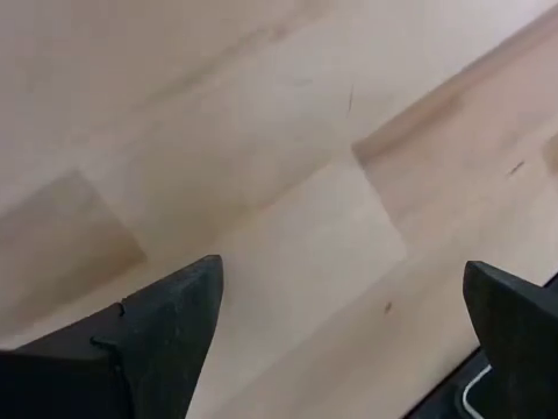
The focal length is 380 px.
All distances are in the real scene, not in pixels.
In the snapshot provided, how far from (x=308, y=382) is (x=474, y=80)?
0.12m

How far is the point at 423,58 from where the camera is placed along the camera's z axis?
124mm

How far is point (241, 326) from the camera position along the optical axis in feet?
0.39

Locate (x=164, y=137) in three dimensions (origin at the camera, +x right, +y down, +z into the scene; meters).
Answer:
(-0.031, -0.020, 0.108)

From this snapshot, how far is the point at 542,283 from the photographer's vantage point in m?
0.14

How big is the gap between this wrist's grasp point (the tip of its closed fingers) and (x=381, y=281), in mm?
25

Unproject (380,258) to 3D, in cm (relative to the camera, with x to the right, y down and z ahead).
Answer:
(3.5, 1.7, 12.7)

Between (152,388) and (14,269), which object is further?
(14,269)

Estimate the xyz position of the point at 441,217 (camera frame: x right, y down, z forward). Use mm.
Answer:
(59, 3, 131)

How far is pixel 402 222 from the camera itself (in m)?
0.13

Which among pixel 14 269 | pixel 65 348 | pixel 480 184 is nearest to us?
pixel 65 348

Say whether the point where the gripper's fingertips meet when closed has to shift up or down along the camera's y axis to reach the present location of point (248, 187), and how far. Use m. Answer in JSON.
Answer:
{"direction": "up", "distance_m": 0.026}

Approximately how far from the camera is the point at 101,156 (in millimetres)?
104

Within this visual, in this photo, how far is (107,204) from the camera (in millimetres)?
106

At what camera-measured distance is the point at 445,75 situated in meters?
0.13

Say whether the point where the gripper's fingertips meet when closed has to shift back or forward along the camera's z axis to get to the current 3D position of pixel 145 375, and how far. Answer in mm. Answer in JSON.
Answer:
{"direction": "back", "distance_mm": 38}

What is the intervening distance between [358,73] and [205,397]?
0.11 m

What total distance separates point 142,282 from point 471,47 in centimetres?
13.4

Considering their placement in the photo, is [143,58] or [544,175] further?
[544,175]

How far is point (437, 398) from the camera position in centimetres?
13.3

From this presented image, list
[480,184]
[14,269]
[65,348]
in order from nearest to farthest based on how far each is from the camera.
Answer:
[65,348] < [14,269] < [480,184]

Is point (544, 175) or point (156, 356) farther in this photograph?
point (544, 175)

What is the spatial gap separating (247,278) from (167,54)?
0.222 ft

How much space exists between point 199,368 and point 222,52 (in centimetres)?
8.5

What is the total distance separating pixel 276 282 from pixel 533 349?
0.232 ft

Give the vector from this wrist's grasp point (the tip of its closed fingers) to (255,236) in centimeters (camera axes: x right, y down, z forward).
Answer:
(-2.8, -1.2, 0.8)

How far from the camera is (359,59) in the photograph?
0.12m
